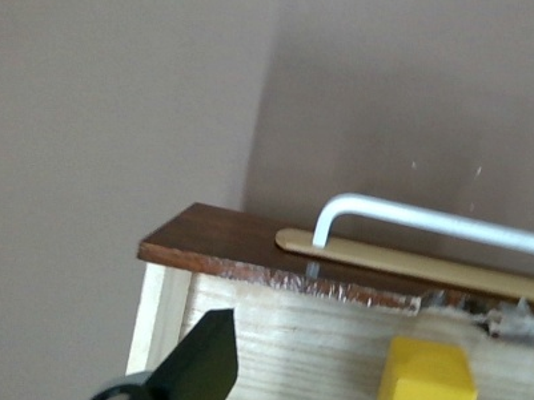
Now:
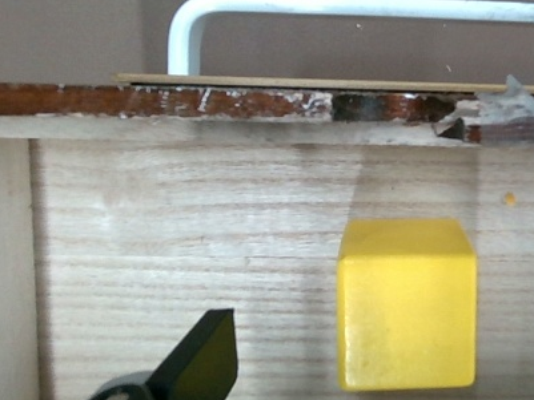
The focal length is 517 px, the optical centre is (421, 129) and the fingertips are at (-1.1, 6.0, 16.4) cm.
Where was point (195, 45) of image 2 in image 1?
[330, 225]
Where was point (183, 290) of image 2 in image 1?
[273, 359]
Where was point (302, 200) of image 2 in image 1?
[367, 317]
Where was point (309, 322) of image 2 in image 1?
[351, 395]
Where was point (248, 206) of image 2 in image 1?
[331, 315]
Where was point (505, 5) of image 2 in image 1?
[528, 240]
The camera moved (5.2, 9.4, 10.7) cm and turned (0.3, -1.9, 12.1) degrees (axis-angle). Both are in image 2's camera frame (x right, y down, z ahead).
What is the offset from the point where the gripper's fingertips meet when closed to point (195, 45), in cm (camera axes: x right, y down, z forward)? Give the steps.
Match in image 1: (330, 225)
Lens distortion: small
Corrected for the turn = (330, 225) rotated by (-0.3, 1.9, -12.1) degrees = (370, 242)
Shift in y = 242 - 45 = 197 px
Pixels from centre = 242 - 129 = 113 px
Depth = (focal length * move down - pixels from centre * move ahead) / shift = (517 * 9.4 - 113 * 10.7) / 197 = (4859.8 - 1209.1) / 197 = 3650.7 / 197 = 18.5 cm
Right of the camera = (x - centre x) * depth / focal length = (195 - 421) * 18.5 / 517 = -8.1 cm
Down from the camera = (y - centre y) * depth / focal length = (45 - 129) * 18.5 / 517 = -3.0 cm
Offset = (right, down, depth) - fingertips = (-8.1, -3.0, 18.5) - (-1.1, 6.0, 16.4) = (-7.0, -9.0, 2.1) cm
Between the fingers? no
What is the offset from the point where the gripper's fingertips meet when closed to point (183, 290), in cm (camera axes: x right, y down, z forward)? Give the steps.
Match in image 1: (273, 359)
Lens distortion: small
Corrected for the turn = (273, 359) rotated by (-0.3, 1.9, -12.1) degrees = (342, 385)
Shift in x = 342 - 183 = 159 px
Pixels from centre = 342 - 421 = -79 px
Depth = (focal length * move right - pixels from centre * move ahead) / shift = (517 * 5.2 - (-79) * 10.7) / 159 = (2688.4 - (-845.3)) / 159 = 3533.7 / 159 = 22.2 cm
Right of the camera = (x - centre x) * depth / focal length = (183 - 421) * 22.2 / 517 = -10.2 cm
Down from the camera = (y - centre y) * depth / focal length = (290 - 129) * 22.2 / 517 = 6.9 cm
Offset = (right, down, depth) - fingertips = (-10.2, 6.9, 22.2) - (-1.1, 6.0, 16.4) = (-9.1, 0.9, 5.8) cm
Between the fingers? no
